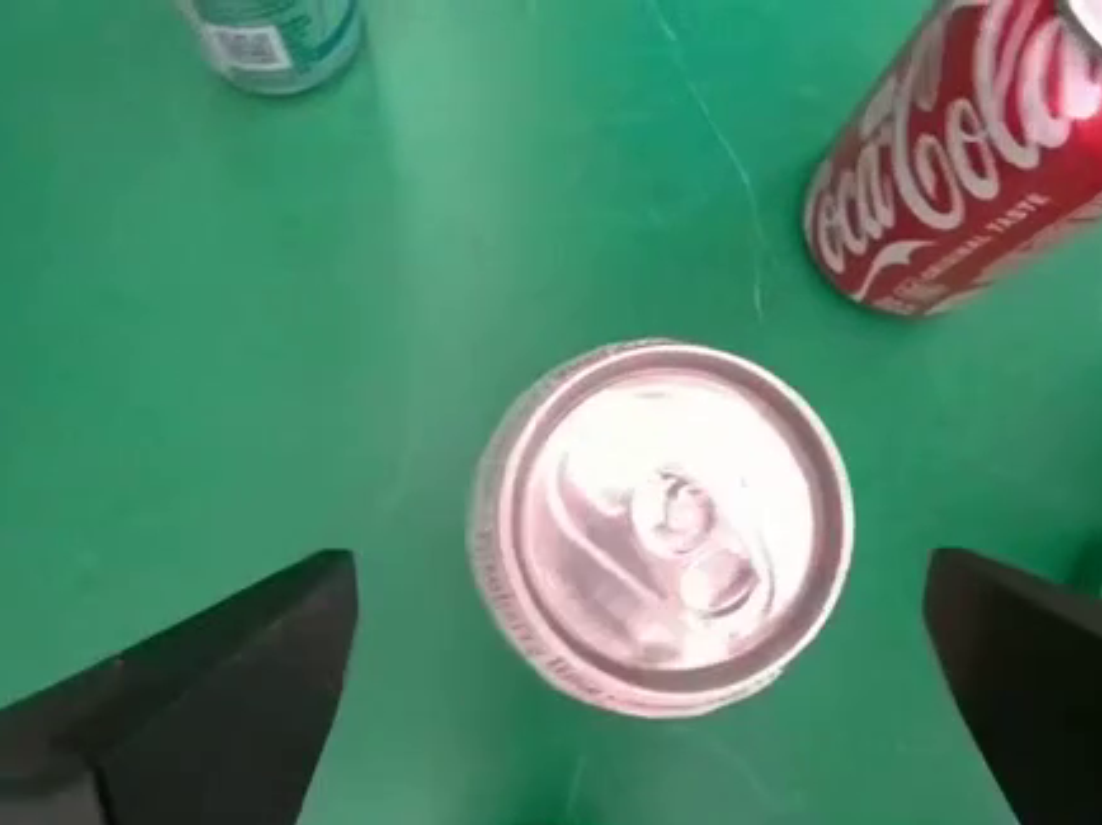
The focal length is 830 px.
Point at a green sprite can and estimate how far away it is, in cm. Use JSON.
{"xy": [278, 41], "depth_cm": 23.4}
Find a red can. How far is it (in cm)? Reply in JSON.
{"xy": [1047, 105], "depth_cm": 15.7}
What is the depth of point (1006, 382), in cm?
26.5
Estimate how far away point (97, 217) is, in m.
0.251
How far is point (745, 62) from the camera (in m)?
0.274
